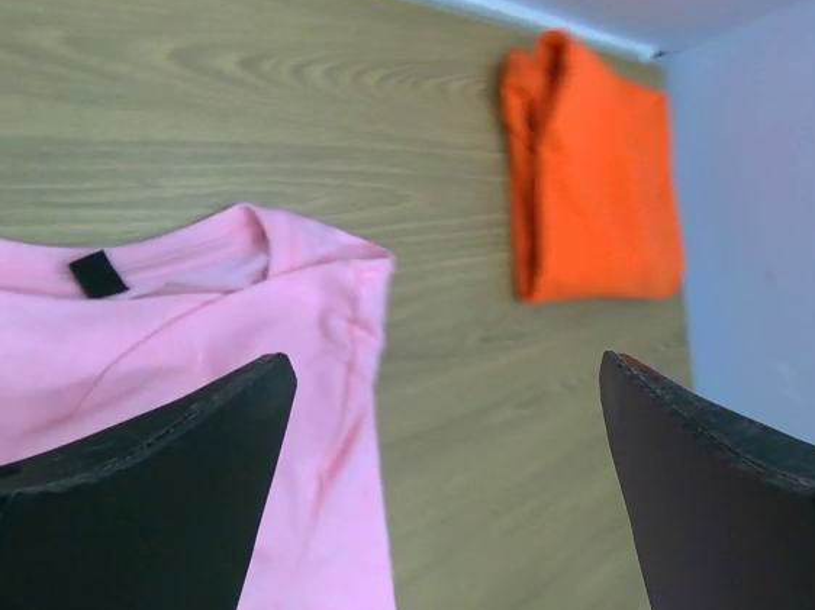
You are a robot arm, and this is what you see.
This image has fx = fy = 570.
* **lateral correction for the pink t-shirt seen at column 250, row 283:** Left.
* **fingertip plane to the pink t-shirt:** 5.2 in.
